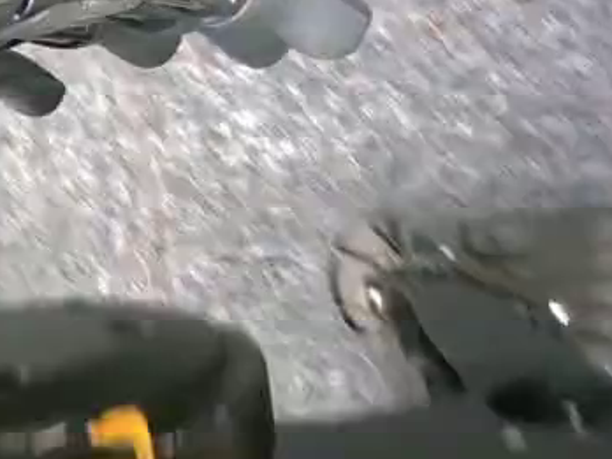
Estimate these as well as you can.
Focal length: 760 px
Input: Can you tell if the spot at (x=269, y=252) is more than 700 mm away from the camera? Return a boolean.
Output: True
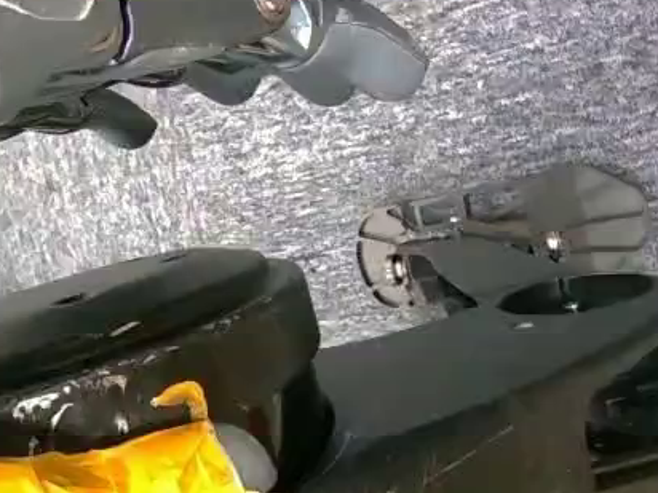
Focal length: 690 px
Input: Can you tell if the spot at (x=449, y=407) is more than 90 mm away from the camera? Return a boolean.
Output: True
